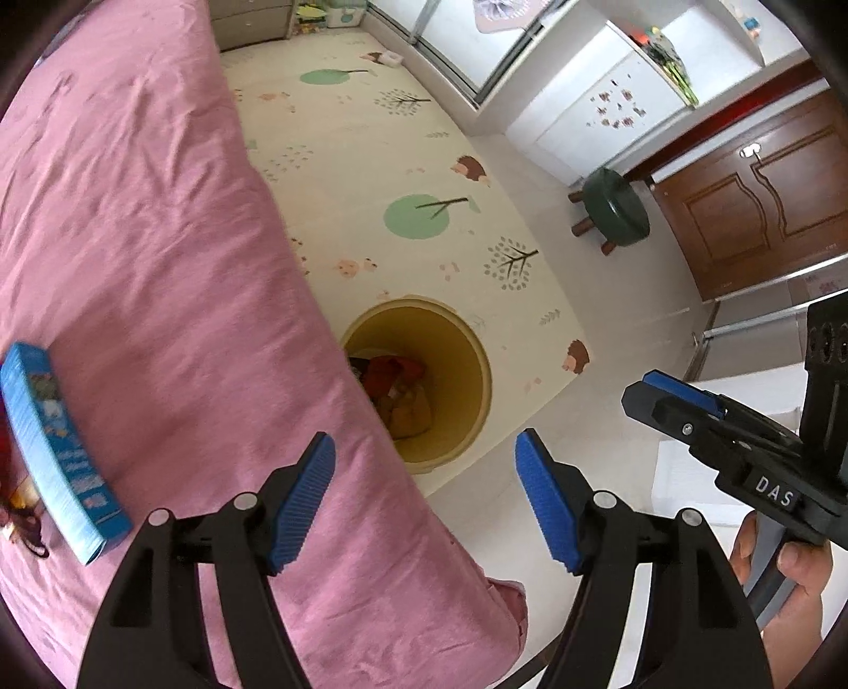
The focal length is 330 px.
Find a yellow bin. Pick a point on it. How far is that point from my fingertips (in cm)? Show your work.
Where the fingertips would meet: pixel (425, 439), depth ~ 13.1 cm
Yellow bin: pixel (419, 328), depth ~ 62.7 cm
Ahead = object depth - fingertip depth = 62.7 - 13.1 = 49.6 cm
Right of the fingertips ~ -1.2 cm
Down from the fingertips ~ -8.4 cm
Distance = sqrt(ahead**2 + right**2 + down**2) = sqrt(49.6**2 + (-1.2)**2 + (-8.4)**2) = 50.3 cm
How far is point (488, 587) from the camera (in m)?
0.305
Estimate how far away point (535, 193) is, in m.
1.129
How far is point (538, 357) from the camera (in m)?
0.961
